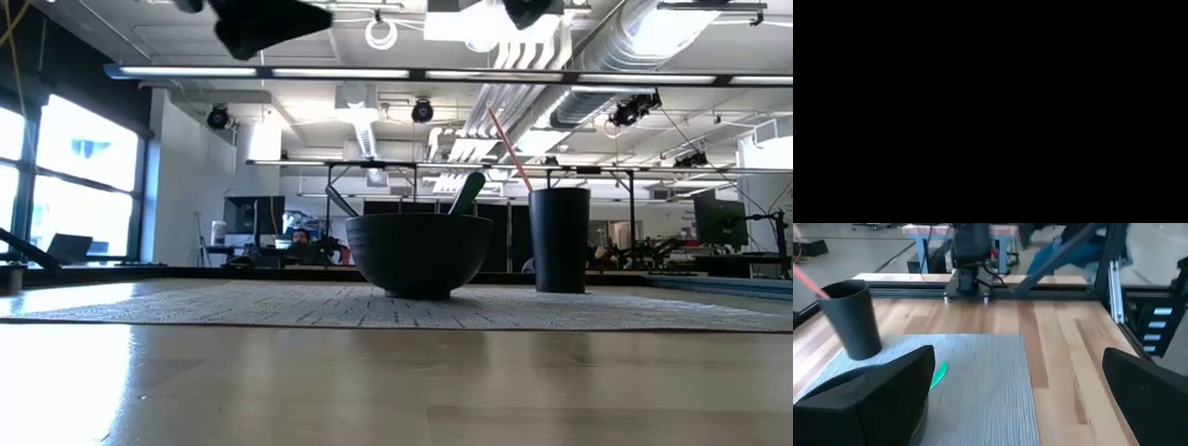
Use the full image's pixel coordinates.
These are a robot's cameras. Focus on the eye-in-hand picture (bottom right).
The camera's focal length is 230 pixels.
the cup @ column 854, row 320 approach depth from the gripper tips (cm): 26.5
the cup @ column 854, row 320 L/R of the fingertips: left
